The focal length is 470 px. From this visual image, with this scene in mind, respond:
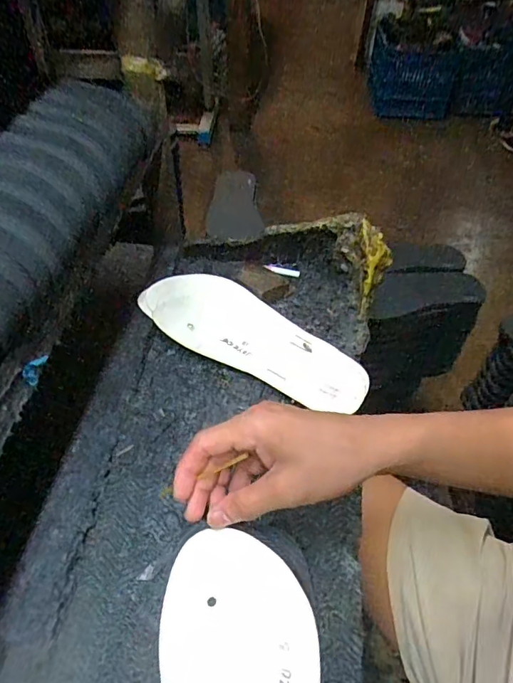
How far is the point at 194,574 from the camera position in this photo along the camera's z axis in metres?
0.333

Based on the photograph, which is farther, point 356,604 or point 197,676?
point 356,604

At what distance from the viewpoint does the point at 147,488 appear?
0.443m

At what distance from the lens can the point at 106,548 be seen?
40.6cm

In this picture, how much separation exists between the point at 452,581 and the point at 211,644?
28.8 cm

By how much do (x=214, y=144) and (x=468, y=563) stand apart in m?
0.527

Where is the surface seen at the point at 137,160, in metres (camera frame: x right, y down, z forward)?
(-0.144, -0.220, 0.577)

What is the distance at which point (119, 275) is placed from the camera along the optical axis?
2.215ft

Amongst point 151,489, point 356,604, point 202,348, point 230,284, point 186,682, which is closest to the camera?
point 186,682

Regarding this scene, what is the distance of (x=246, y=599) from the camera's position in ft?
1.065

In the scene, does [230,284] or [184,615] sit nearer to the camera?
[184,615]

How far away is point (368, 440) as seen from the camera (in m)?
0.321

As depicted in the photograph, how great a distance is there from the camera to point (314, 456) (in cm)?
31.6

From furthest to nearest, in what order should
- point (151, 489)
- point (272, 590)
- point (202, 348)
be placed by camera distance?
point (202, 348)
point (151, 489)
point (272, 590)

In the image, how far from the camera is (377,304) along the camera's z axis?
2.000 feet

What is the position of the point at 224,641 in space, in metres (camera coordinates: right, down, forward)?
(-0.021, 0.195, 0.309)

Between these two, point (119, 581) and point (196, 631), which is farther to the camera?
point (119, 581)

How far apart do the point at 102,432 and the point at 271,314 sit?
0.245 metres

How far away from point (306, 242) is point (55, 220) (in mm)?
327

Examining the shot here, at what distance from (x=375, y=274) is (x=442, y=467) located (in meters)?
0.323

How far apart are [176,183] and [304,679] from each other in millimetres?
533

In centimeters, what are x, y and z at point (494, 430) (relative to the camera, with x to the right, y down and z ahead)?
(16.8, 6.3, 33.5)

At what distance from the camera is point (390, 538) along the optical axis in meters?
0.506
